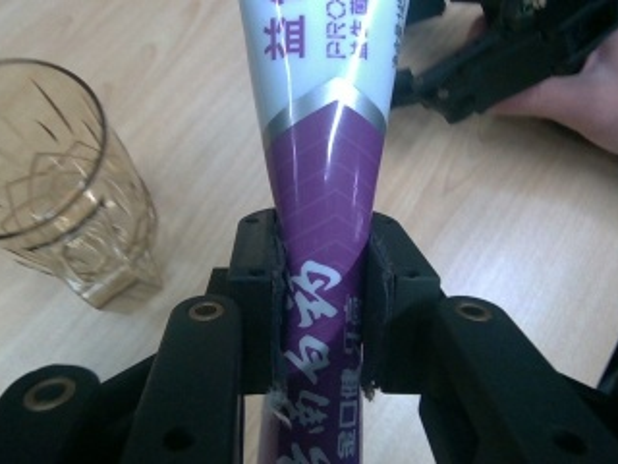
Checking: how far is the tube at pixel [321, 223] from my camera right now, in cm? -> 8.7 cm
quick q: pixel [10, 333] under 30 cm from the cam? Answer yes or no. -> Yes
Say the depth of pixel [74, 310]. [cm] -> 22.6 cm
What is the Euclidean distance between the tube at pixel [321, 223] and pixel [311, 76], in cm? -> 2.9 cm
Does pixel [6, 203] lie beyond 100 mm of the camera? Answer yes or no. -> Yes
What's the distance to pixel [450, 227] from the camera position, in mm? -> 268 mm
